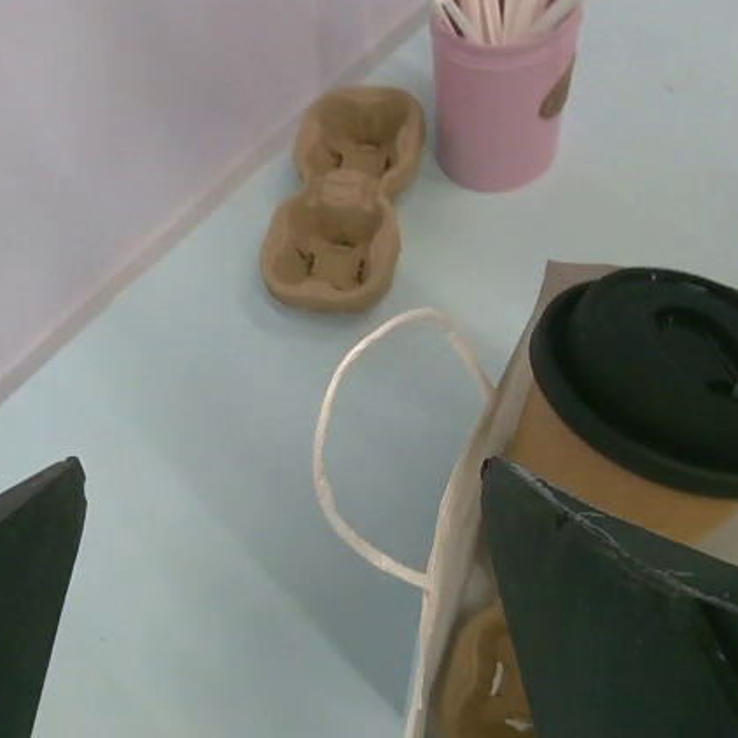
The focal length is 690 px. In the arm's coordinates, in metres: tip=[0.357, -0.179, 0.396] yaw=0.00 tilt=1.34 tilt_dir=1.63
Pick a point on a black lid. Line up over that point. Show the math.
Black lid: at (640, 352)
Spot straight below the gripper: (420, 643)
Error right in the image ≈ 0.094 m
Error up in the image ≈ 0.047 m
Image right, in the arm's axes = (cos(yaw), sin(yaw)) = (cos(0.00), sin(0.00)) = (1.000, 0.000)
Image up, in the arm's axes = (-sin(yaw), cos(yaw)) = (0.000, 1.000)
Move = error right × image right + error up × image up = 0.094 × (1.000, 0.000) + 0.047 × (0.000, 1.000) = (0.094, 0.047) m
Goal = tip + move = (0.357, -0.179) + (0.094, 0.047) = (0.451, -0.132) m
Length of the move = √(0.094² + 0.047²) = 0.105 m
Already lined up (within 0.02 m)? 0.105 ≥ 0.02, so no
